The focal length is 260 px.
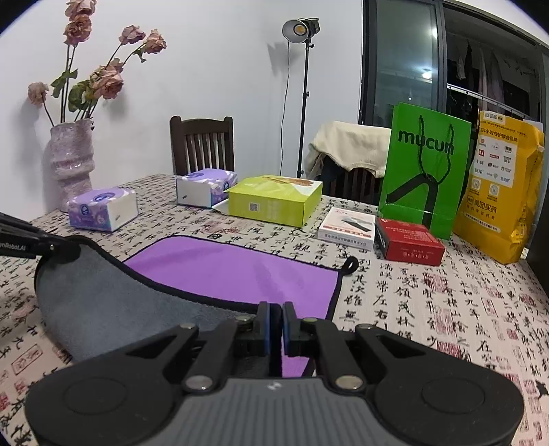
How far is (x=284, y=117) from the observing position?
1.647m

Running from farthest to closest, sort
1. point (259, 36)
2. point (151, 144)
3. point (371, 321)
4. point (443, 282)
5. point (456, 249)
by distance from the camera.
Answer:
1. point (259, 36)
2. point (151, 144)
3. point (456, 249)
4. point (443, 282)
5. point (371, 321)

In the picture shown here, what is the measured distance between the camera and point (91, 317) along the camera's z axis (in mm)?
155

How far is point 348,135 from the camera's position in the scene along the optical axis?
3.985ft

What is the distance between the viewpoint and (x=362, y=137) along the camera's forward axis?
3.926 feet

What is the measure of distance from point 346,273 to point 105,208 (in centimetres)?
41.5

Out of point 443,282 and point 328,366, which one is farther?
point 443,282

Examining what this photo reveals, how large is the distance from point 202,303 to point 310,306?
121 millimetres

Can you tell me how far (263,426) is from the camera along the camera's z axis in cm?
4.2

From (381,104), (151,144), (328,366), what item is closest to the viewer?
(328,366)

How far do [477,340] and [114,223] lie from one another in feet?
1.937

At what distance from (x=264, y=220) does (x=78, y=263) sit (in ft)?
1.138

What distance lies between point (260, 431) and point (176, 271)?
295 millimetres

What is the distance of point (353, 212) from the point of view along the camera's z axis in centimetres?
50.7

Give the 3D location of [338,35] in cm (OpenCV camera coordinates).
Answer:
(46.8, -159.2, 138.2)

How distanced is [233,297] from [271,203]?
24.0 cm

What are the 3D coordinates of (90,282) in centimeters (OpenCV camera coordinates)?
(-16.1, 3.0, 17.7)

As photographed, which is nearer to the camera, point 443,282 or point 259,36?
point 443,282

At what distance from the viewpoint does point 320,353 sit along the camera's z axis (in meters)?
0.071

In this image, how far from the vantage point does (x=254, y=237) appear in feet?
1.379

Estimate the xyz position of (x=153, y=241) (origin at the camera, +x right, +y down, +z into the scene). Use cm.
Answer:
(-20.3, -1.0, 38.8)

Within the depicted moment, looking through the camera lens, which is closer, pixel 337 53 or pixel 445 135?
pixel 445 135

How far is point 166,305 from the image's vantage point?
179 mm
